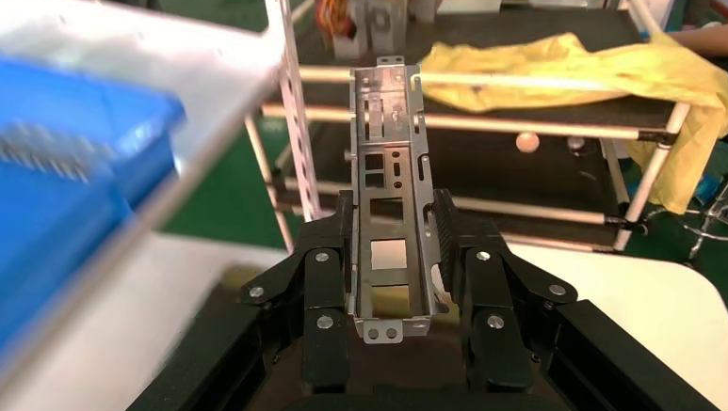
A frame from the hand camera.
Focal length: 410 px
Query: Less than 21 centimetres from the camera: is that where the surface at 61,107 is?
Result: no
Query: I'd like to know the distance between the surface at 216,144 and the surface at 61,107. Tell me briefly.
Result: It comes to 14.4 centimetres.
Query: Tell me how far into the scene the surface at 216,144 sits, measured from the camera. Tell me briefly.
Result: Maybe 34.8 centimetres.
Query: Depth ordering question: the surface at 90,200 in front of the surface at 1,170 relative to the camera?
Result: yes
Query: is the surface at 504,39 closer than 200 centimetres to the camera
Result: yes
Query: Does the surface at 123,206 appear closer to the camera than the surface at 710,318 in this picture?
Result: yes
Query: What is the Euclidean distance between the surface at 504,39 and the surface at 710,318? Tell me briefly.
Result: Straight line: 97.6 centimetres.
